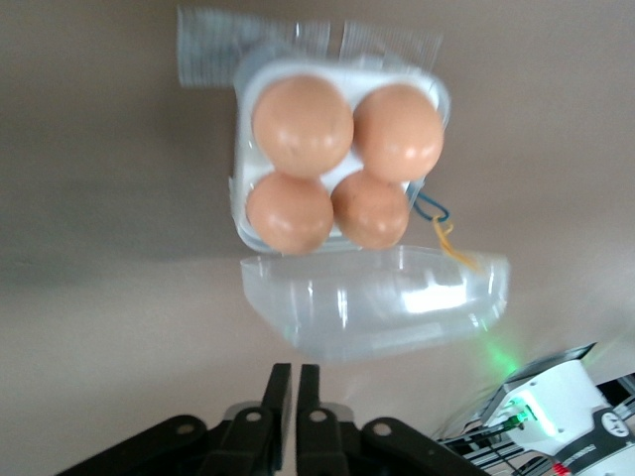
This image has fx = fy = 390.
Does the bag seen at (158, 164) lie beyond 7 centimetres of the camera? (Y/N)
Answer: Not in frame
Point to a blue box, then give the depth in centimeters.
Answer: Not in view
